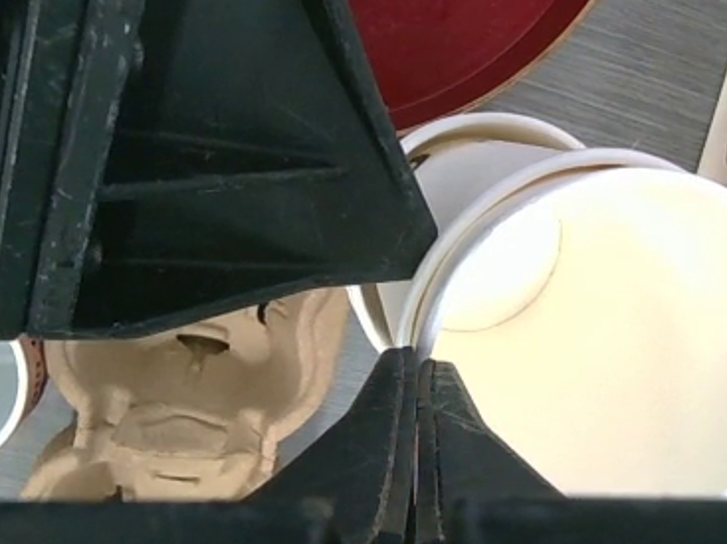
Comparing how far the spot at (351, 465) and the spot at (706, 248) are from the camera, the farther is the spot at (706, 248).
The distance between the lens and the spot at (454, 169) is twenty centimetres.
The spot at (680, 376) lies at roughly eighteen centimetres from the camera.
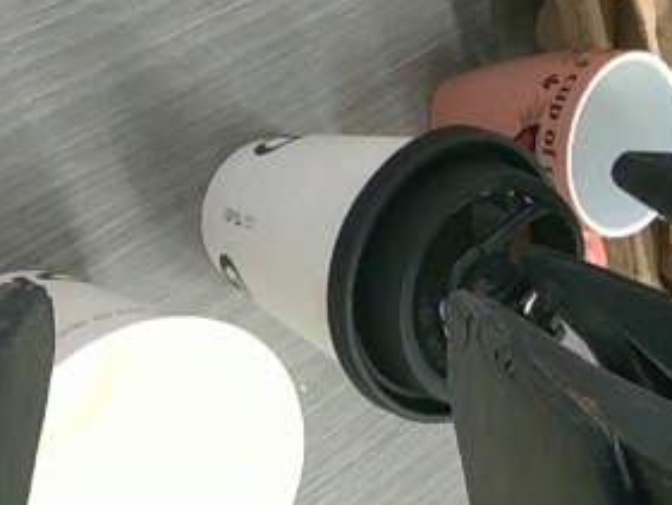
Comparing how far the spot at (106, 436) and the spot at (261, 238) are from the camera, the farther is the spot at (261, 238).
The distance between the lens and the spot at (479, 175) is twenty-six centimetres.
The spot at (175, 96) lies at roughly thirty-four centimetres from the camera.
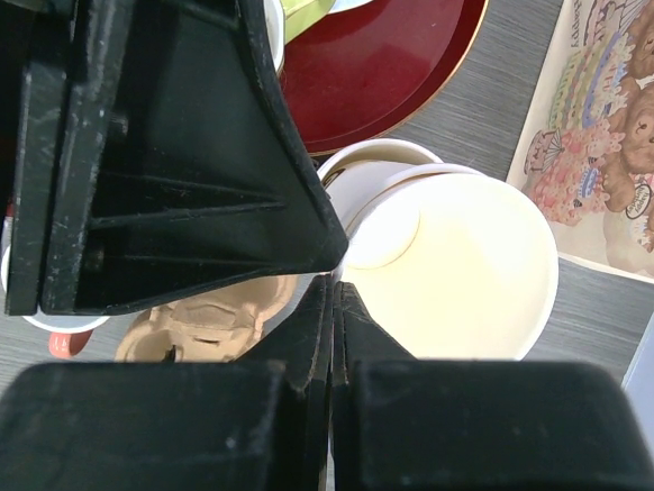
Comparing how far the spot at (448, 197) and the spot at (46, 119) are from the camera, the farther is the spot at (448, 197).
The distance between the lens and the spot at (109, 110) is seven centimetres.
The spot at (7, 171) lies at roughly eight centimetres from the camera.
